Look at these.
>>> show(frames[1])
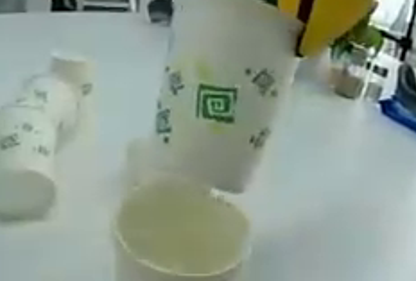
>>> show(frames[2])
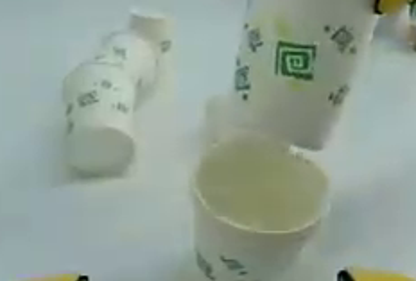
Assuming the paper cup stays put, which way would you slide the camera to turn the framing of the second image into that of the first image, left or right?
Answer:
Right.
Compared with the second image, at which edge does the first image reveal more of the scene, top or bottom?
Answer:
Top.
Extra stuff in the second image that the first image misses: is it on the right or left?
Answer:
Left.
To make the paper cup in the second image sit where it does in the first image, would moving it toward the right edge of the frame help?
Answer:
No.
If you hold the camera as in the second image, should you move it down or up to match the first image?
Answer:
Up.
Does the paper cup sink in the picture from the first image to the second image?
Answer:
No.
